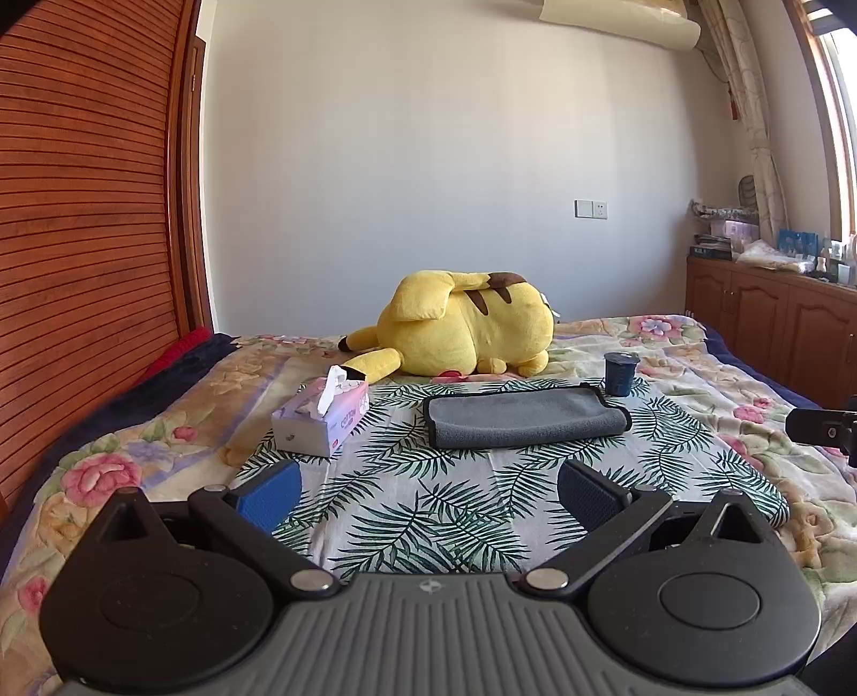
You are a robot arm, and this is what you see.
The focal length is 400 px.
farther of the tissue box at 322,418 and the leaf-print cloth at 429,509: the tissue box
dist the dark blue cup at 620,372 to the yellow plush toy at 461,332: 13.1 inches
object length the yellow plush toy at 461,332: 14.9 inches
the grey towel at 523,415 distance to camera: 23.0 inches
